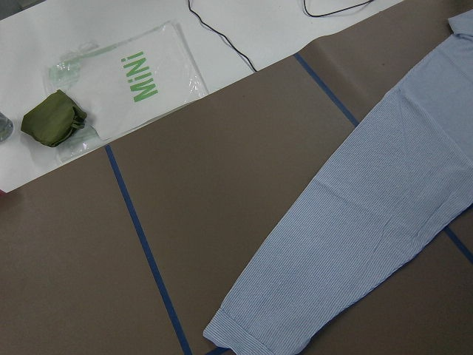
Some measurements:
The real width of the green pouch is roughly 4.6 in.
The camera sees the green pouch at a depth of 29.5 in.
